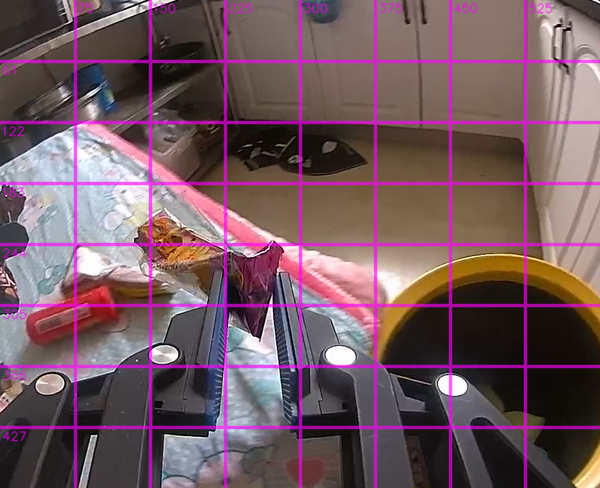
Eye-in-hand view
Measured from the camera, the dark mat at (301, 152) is 1.52m away.
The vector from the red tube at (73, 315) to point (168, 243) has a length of 0.20m.
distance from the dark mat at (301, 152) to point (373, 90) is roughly 0.40m
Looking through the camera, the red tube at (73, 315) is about 0.27m away.
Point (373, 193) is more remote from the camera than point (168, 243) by 1.15m.
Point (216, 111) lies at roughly 1.54m from the camera.
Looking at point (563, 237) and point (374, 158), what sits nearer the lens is point (563, 237).
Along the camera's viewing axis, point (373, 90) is 1.34m out.
